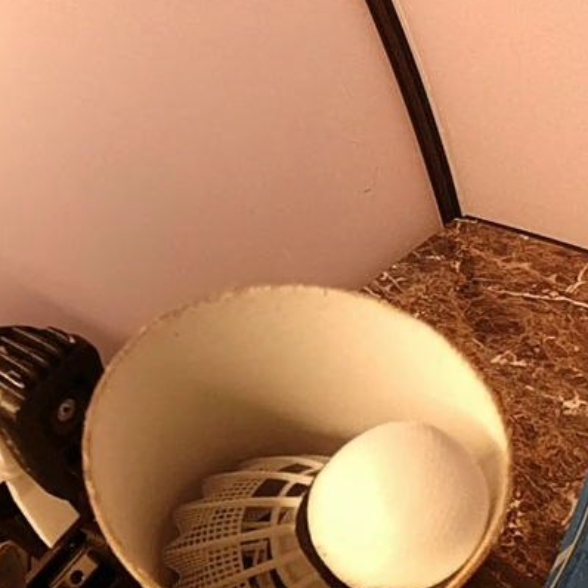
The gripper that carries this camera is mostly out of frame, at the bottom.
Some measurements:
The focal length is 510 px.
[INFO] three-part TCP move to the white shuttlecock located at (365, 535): right by 2 cm; up by 3 cm; back by 2 cm
